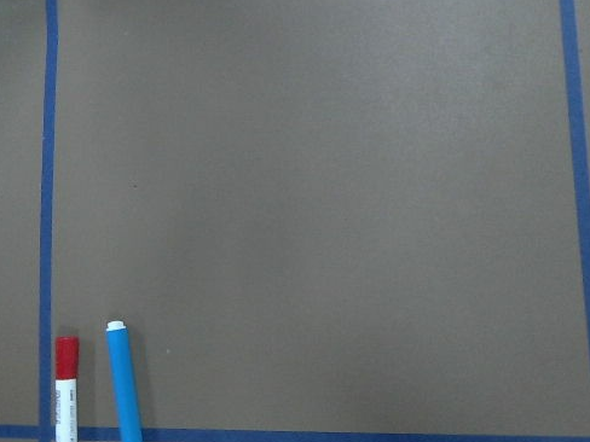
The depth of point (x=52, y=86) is 0.446 metres.
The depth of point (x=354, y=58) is 0.421 metres.
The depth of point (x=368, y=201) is 0.409 metres.
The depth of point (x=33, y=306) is 0.426 metres.
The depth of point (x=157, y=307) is 0.416 metres.
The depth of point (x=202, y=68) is 0.434 metres.
